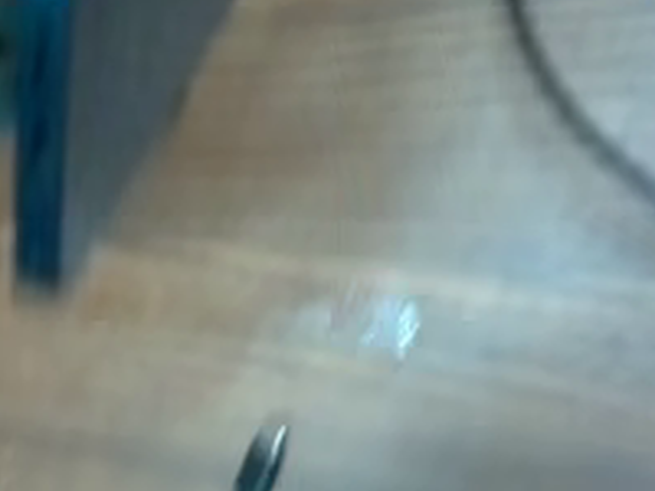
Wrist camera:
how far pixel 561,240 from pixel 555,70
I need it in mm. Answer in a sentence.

The actual distance between pixel 561,240 and pixel 555,70 is close to 57 millimetres.

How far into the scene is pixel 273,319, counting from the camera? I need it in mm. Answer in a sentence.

Pixel 273,319 appears at a camera distance of 377 millimetres.

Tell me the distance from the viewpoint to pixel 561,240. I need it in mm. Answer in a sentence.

The estimated depth of pixel 561,240 from the camera is 364 millimetres.

